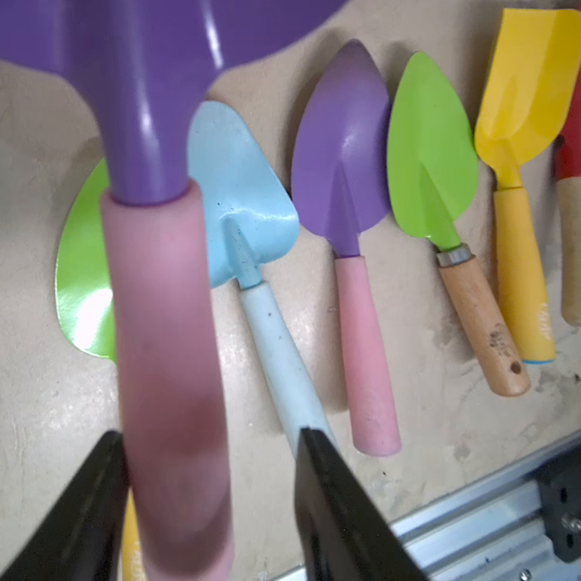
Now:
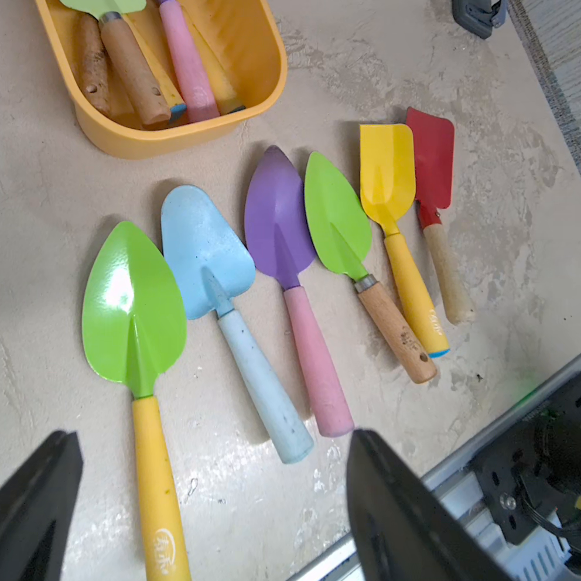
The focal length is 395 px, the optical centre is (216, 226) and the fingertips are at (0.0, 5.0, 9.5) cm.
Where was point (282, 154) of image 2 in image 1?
[365, 55]
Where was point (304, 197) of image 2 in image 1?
[388, 125]
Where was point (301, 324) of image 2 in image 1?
[352, 310]
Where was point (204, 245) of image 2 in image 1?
[230, 188]
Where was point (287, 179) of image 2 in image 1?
[368, 95]
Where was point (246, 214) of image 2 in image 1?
[296, 145]
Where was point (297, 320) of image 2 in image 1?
[348, 303]
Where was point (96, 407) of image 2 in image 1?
[76, 383]
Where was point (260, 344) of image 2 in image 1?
[293, 327]
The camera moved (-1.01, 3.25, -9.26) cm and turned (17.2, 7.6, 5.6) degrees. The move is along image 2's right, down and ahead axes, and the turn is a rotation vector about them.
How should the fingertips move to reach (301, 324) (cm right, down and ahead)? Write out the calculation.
Same point in image 1: (352, 310)
Lens distortion: small
With the camera's turn undone = (352, 310) rotated by (-17.2, -7.6, -5.6) degrees = (321, 427)
Parallax in y = 427 - 324 = 103 px
Pixels from centre = 427 - 226 = 201 px
Depth = (focal length * move down - pixels from centre * move ahead) / parallax = (395 * 3.25 - 201 * (-9.26)) / 103 = (1283.75 - (-1861.26)) / 103 = 3145.01 / 103 = 30.5 cm
Right of the camera: about 6.6 cm
Down from the camera: about 7.1 cm
From the fingertips = (right, down, depth) - fingertips = (6.6, 7.1, 30.5) - (0.0, 5.0, 9.5) = (6.6, 2.1, 21.0) cm
If I closed now, would that point be between the fingertips? no
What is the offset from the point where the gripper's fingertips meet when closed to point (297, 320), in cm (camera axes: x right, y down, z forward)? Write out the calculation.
Same point in image 1: (348, 303)
Lens distortion: small
With the camera's turn undone = (348, 303) rotated by (-17.2, -7.6, -5.6) degrees = (316, 420)
Parallax in y = 420 - 320 = 100 px
Pixels from centre = 420 - 226 = 194 px
Depth = (focal length * move down - pixels from centre * move ahead) / parallax = (395 * 3.25 - 194 * (-9.26)) / 100 = (1283.75 - (-1796.44)) / 100 = 3080.19 / 100 = 30.8 cm
Right of the camera: about 6.4 cm
Down from the camera: about 6.9 cm
From the fingertips = (right, down, depth) - fingertips = (6.4, 6.9, 30.8) - (0.0, 5.0, 9.5) = (6.4, 1.9, 21.3) cm
If I closed now, would that point be between the fingertips? no
